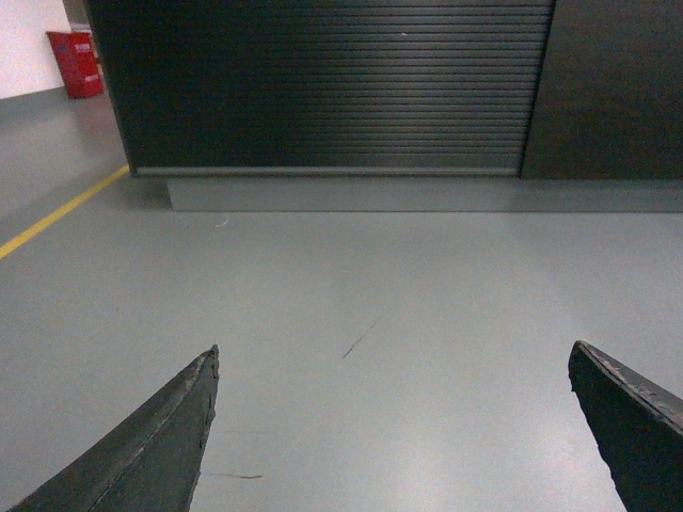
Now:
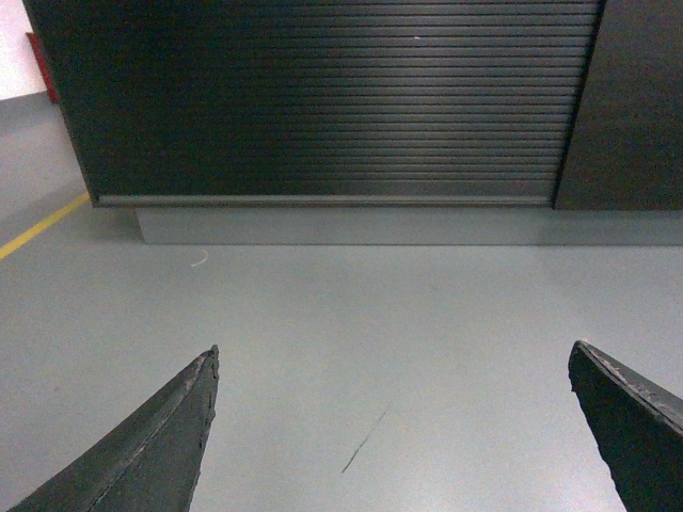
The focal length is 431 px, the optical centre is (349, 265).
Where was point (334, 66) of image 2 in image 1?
[336, 57]
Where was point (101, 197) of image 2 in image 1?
[139, 169]
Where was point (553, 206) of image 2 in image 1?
[520, 176]
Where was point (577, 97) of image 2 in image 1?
[536, 83]
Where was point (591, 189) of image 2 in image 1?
[551, 161]
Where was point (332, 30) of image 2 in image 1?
[335, 28]
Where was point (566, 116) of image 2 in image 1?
[527, 99]
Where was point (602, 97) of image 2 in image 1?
[556, 83]
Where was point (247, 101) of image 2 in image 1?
[264, 87]
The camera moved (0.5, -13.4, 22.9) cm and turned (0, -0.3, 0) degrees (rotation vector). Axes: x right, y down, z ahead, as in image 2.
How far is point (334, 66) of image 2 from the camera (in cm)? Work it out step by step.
Match in image 1: (336, 57)
Lens distortion: small
With the camera's turn undone = (336, 57) rotated by (0, 0.3, 0) degrees = (338, 57)
Parallax in y = 57 - 66 = -9 px, too small to triangulate
Depth by eye ≈ 104.8 cm
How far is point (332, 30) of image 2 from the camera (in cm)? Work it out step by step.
Match in image 1: (335, 28)
Lens distortion: small
With the camera's turn undone = (335, 28) rotated by (0, 0.3, 0) degrees = (337, 28)
Parallax in x = 337 - 332 = 5 px, too small to triangulate
Depth by eye ≈ 100.9 cm
